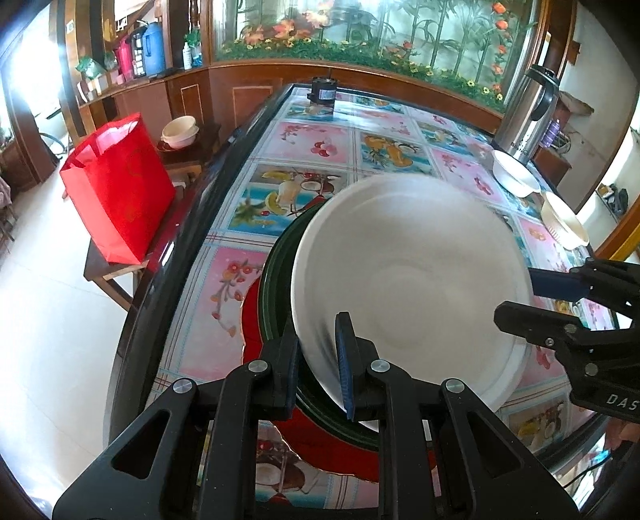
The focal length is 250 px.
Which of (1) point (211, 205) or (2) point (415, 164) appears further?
(2) point (415, 164)

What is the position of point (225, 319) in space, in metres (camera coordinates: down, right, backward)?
(0.047, -0.074, -0.186)

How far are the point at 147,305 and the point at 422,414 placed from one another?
21.7 centimetres

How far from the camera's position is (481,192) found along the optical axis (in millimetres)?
340

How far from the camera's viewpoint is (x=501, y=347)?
0.378 feet

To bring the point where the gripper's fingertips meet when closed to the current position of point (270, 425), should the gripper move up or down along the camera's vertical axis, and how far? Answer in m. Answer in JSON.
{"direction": "down", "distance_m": 0.077}

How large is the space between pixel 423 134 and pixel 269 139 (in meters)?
0.325

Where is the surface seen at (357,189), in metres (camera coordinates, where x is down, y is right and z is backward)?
(-0.041, 0.023, -0.135)

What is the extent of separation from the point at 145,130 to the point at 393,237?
0.573 meters

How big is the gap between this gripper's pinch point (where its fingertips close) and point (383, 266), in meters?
0.062

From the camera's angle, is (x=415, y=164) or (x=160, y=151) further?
(x=160, y=151)

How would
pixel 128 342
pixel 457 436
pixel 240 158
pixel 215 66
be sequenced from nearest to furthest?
pixel 457 436 → pixel 128 342 → pixel 240 158 → pixel 215 66

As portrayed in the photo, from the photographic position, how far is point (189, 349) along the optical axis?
0.167 m

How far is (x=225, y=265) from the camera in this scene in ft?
0.709

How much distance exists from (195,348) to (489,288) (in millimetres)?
221

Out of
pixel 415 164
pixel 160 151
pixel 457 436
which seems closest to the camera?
pixel 457 436

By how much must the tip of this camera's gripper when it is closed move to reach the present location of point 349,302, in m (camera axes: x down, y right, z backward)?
(-0.011, 0.019, -0.012)

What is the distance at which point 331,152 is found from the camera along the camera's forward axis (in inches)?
13.54

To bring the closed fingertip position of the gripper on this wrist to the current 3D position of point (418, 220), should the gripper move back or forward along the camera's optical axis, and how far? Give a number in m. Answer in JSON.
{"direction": "forward", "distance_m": 0.024}

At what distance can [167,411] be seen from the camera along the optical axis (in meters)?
0.051

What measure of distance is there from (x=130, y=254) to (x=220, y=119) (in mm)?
1110

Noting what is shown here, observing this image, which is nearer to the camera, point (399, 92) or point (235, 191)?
point (235, 191)

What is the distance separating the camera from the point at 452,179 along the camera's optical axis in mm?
345

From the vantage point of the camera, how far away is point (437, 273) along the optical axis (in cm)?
16.2

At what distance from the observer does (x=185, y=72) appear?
0.867 meters

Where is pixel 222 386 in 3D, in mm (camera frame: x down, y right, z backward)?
(39, -29, -66)

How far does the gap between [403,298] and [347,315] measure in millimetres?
66
